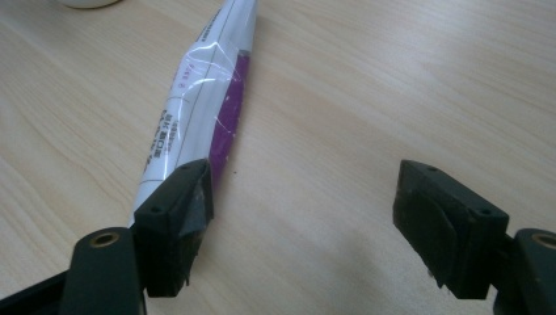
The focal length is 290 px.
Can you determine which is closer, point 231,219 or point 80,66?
point 231,219

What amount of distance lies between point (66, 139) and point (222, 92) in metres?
0.095

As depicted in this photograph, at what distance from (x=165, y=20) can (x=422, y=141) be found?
0.651ft

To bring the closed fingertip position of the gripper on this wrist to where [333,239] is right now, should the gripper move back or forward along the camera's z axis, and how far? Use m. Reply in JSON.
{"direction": "forward", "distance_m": 0.020}

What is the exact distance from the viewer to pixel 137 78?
18.5 centimetres

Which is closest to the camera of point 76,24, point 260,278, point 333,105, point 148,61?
point 260,278

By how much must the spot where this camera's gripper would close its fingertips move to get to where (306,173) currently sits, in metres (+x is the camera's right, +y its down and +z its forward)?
(0.006, 0.002, 0.037)

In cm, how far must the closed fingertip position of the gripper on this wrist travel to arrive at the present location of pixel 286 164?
4.0

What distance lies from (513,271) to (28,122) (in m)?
0.230

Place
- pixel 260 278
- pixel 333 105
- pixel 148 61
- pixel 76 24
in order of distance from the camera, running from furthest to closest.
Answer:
pixel 76 24 > pixel 148 61 > pixel 333 105 > pixel 260 278

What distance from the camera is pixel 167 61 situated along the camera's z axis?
0.192 m

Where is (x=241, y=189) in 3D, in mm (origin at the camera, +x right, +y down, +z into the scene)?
(-18, 16, 145)

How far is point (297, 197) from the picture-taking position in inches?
5.61

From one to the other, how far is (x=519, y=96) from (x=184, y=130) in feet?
0.653

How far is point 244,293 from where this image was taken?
0.397 ft

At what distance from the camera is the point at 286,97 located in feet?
0.574

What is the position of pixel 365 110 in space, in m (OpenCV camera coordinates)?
(0.052, -0.028, 0.170)

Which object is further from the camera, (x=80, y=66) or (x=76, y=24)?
(x=76, y=24)

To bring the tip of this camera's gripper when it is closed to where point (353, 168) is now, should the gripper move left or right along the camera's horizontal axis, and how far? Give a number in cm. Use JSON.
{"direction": "right", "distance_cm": 3.1}

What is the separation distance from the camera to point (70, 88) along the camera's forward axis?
0.181 metres

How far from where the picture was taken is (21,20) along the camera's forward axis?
21.6cm

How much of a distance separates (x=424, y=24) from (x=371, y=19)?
0.039 meters

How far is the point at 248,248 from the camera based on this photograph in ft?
0.427

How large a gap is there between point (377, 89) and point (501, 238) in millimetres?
129

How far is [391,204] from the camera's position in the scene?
140 mm

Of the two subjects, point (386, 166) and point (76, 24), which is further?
point (76, 24)

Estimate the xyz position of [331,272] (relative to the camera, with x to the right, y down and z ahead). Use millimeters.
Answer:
(24, 51, 125)
